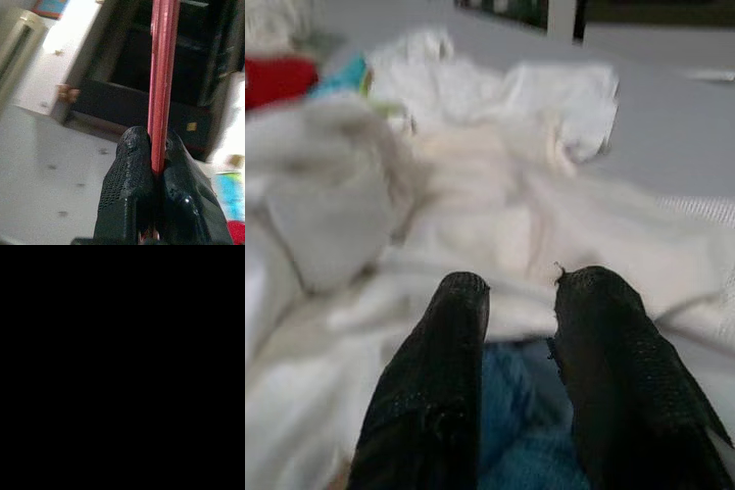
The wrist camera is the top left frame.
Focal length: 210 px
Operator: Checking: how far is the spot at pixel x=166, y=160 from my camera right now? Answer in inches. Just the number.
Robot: 2.6
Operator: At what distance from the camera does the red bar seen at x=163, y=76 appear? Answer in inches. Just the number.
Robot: 2.4
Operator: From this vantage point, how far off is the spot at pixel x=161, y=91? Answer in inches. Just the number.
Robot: 2.4
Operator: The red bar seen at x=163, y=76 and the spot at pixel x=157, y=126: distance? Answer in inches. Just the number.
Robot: 0.6
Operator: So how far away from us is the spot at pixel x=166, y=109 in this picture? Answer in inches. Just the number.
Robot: 2.5
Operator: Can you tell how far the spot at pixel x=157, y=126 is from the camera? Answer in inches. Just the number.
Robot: 2.6
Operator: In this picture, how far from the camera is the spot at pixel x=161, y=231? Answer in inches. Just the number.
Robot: 2.5
